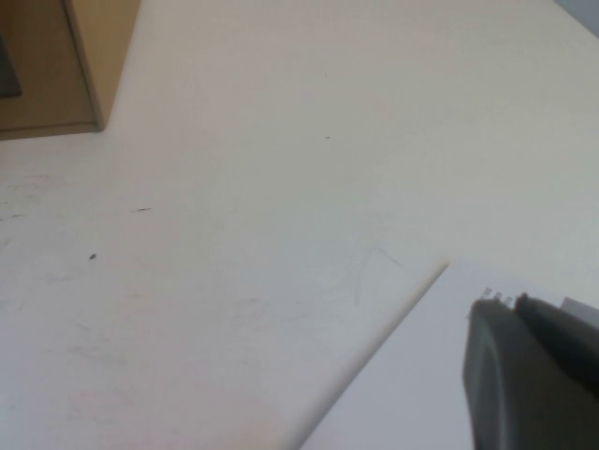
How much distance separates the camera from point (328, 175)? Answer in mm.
roughly 383 mm
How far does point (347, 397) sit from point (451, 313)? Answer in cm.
roughly 7 cm
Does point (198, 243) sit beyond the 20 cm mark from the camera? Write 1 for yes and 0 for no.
1
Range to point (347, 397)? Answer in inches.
roughly 10 in
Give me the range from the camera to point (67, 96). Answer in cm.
roughly 42 cm
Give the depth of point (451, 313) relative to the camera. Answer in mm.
roughly 287 mm
